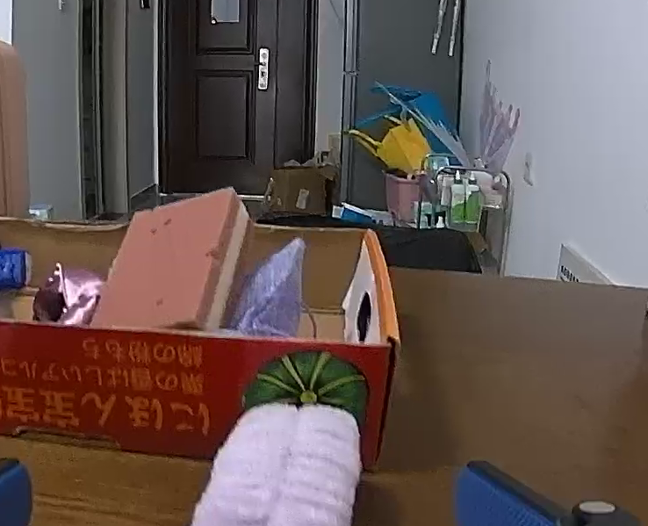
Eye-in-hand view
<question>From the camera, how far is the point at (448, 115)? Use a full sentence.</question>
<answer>From the lens, the point at (448, 115) is about 296.8 centimeters away.</answer>
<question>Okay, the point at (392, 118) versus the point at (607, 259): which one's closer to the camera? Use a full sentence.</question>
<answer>Depth-wise, of the point at (392, 118) and the point at (607, 259), the nearer is the point at (607, 259).</answer>
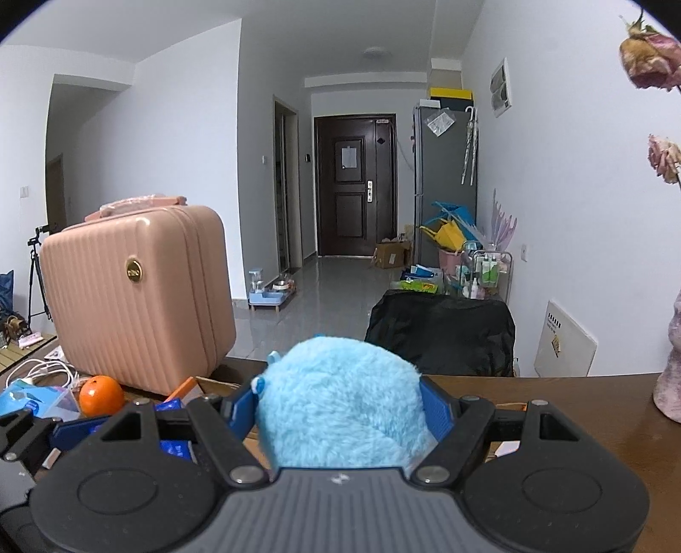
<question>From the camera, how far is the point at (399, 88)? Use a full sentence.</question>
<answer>From the lens, the point at (399, 88) is about 352.2 centimeters away.</answer>
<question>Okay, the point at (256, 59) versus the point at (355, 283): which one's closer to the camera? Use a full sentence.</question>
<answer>Depth-wise, of the point at (256, 59) and the point at (355, 283), the nearer is the point at (256, 59).</answer>
